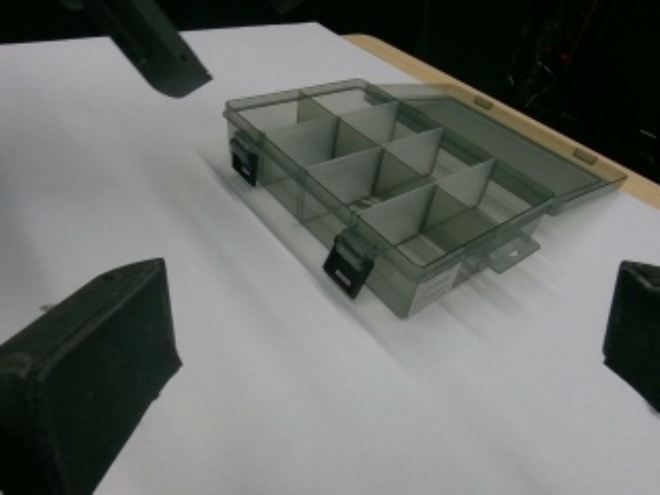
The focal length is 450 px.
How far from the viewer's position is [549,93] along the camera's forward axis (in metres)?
1.815

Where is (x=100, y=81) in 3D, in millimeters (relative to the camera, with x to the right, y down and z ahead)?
(-208, -151, 413)

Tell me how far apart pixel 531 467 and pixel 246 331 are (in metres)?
0.143

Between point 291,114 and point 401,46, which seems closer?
point 291,114

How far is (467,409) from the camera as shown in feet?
0.671

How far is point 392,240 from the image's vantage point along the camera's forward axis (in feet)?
0.915

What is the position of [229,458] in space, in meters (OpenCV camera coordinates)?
(-0.039, 0.084, 0.179)

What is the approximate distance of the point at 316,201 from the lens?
263 millimetres

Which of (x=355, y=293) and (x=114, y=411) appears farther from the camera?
(x=355, y=293)

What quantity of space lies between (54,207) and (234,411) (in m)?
0.180

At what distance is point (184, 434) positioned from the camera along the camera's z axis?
0.604ft

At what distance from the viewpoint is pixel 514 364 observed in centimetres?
22.6

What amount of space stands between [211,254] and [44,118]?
0.206m

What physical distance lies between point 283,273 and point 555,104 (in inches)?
77.21

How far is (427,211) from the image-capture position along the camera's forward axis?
0.281 metres

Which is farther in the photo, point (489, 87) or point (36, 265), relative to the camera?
point (489, 87)

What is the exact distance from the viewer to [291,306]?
0.240 meters

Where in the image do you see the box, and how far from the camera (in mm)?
(388, 176), 300 mm
